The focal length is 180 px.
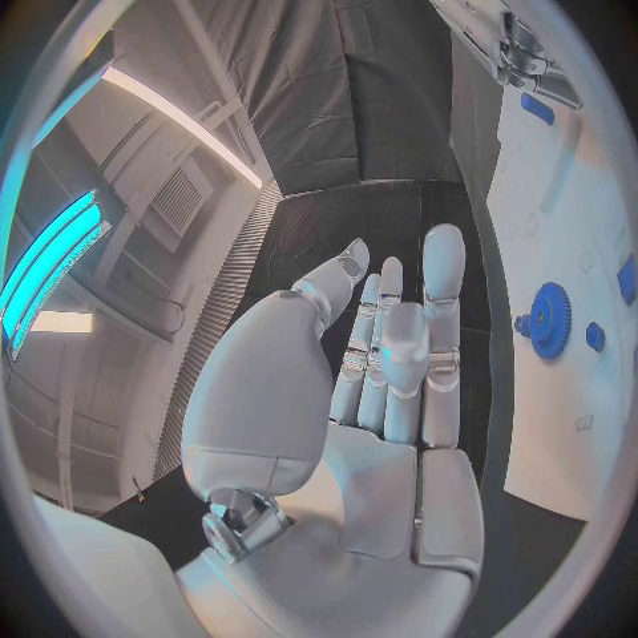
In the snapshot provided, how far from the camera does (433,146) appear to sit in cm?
76.1

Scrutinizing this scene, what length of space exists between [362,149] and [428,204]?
0.49m

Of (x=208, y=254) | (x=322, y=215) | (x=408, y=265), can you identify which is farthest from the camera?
(x=208, y=254)

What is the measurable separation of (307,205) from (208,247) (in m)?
1.11

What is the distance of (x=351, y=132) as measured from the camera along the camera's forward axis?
0.84 m

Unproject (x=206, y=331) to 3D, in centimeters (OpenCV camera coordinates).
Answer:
(-88.4, 6.9, 122.1)

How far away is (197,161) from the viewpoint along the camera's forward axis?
1422 millimetres

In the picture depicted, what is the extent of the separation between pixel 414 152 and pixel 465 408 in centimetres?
113.5

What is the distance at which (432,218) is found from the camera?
2.748 ft

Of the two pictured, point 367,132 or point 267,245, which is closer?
point 367,132

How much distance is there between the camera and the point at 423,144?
778mm

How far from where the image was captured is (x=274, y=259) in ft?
3.73

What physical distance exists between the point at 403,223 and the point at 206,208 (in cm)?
199.2

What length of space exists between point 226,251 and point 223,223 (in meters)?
0.38

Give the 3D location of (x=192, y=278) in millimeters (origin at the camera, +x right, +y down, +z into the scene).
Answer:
(-1263, -325, 1476)

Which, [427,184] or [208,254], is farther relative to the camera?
[208,254]

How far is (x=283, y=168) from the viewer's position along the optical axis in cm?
113.0

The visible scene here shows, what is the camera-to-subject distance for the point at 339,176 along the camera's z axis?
107.5 centimetres

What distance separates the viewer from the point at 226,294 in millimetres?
1259

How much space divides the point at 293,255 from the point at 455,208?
1.01 metres

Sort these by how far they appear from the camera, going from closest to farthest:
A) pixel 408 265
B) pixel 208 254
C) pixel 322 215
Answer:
pixel 408 265 < pixel 322 215 < pixel 208 254

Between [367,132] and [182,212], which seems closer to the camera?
[367,132]

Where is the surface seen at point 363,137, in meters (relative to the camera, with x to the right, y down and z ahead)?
(0.250, -0.889, 0.874)
